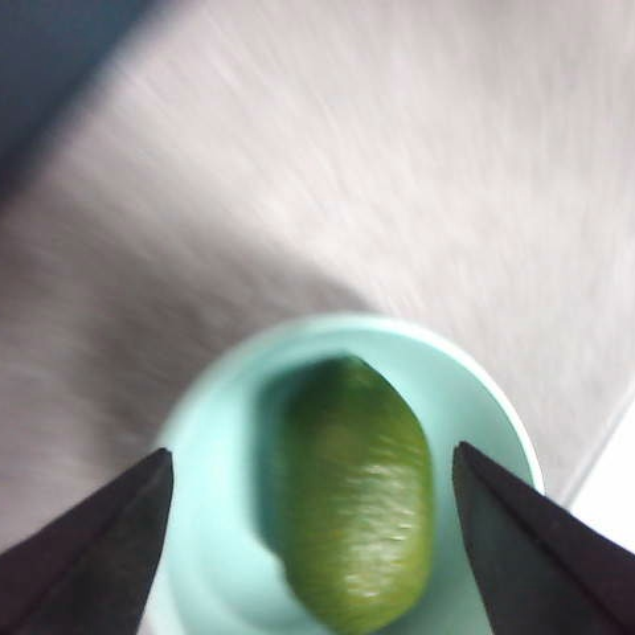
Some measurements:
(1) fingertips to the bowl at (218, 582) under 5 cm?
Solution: no
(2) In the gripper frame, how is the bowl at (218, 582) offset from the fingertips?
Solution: left: 3.3 cm; down: 8.4 cm; forward: 5.4 cm
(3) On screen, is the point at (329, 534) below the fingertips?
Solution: yes
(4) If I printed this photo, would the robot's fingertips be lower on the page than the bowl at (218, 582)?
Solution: no
